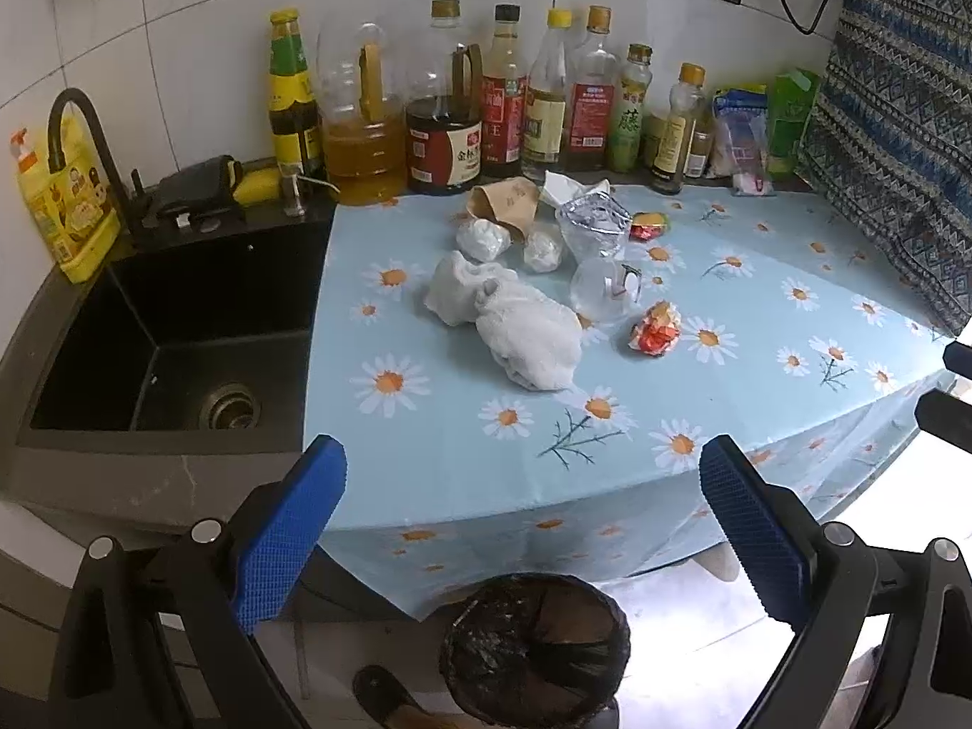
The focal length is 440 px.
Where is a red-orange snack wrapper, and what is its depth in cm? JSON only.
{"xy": [657, 332], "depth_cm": 37.0}
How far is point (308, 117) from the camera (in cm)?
47.5
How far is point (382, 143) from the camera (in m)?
0.501
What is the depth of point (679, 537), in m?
0.510
